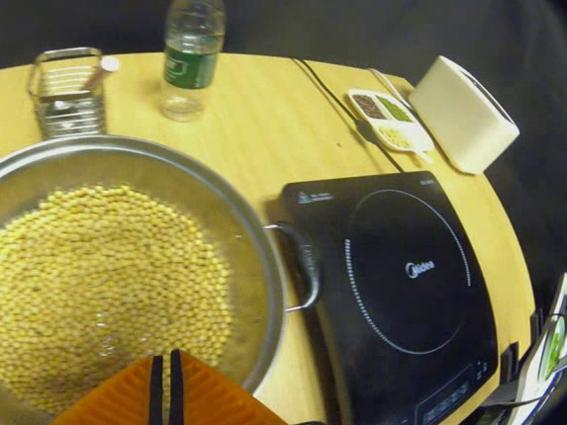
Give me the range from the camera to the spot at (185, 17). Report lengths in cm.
I'd say 24 centimeters.
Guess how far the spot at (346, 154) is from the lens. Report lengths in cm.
The camera is 42 centimeters from the spot at (346, 154).
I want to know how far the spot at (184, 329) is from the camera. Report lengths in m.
Around 0.23 meters.
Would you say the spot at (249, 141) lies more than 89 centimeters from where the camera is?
No
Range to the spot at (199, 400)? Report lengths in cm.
Depth: 9 centimeters.
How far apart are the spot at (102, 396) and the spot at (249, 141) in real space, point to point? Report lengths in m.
roughly 0.34 meters
